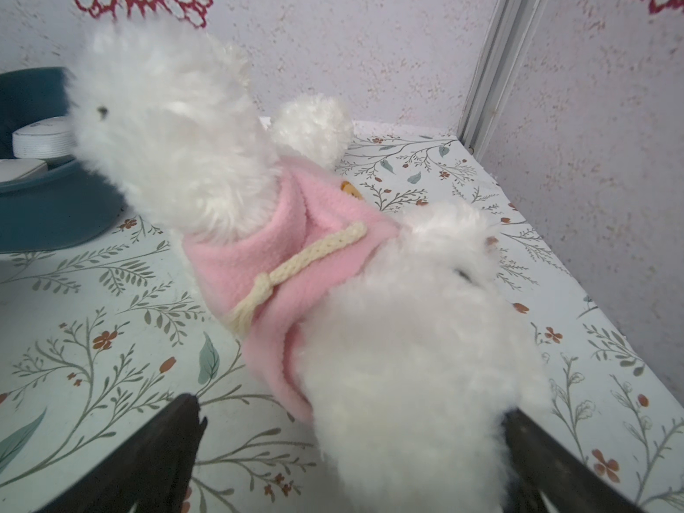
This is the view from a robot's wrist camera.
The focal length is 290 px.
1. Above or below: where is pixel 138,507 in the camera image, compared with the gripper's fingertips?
below
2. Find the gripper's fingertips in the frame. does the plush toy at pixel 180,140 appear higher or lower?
higher
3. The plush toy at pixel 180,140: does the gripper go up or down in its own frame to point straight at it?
up
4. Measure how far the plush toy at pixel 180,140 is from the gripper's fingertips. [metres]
0.09
